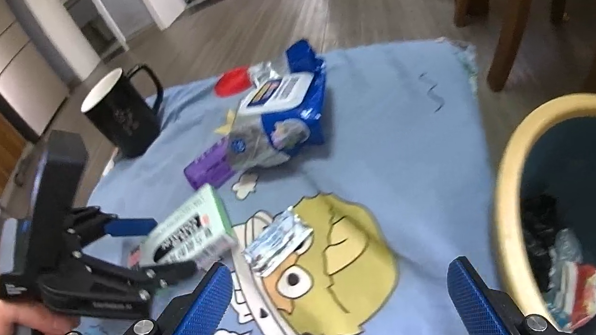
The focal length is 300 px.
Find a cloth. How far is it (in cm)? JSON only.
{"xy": [388, 98], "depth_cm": 28.7}
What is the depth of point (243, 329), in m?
0.201
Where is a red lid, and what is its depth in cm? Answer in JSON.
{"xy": [233, 81], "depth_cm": 36.9}
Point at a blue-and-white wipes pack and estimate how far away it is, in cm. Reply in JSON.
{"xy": [283, 107], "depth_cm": 24.6}
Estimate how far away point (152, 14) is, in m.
1.462
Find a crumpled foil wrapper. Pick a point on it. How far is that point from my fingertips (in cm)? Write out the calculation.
Where the fingertips would meet: at (343, 266), depth ≈ 12.9 cm
Crumpled foil wrapper: at (275, 245), depth ≈ 23.5 cm
Forward = object depth - fingertip depth = 23.5 - 12.9 = 10.6 cm
Right of the fingertips ≈ -5.5 cm
Down from the fingertips ≈ 1.3 cm
Distance = √(forward² + right² + down²) = √(10.6² + (-5.5)² + 1.3²) = 12.0 cm
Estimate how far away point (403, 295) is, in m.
0.189
